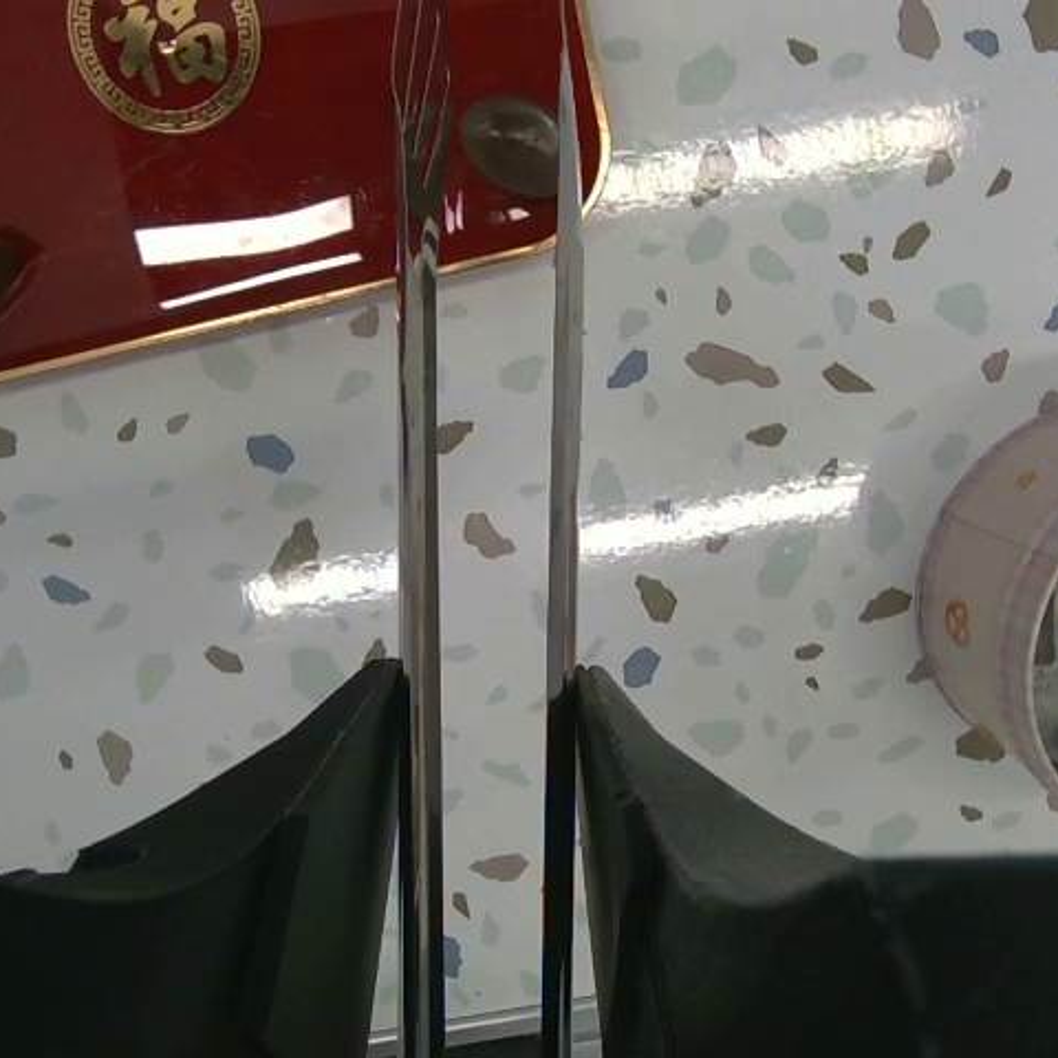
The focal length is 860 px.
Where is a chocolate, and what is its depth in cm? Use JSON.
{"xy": [512, 144], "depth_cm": 25.6}
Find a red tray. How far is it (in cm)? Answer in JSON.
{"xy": [256, 243], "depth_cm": 26.4}
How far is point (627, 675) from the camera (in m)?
0.30
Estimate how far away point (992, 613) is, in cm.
25.5
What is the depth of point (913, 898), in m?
0.03
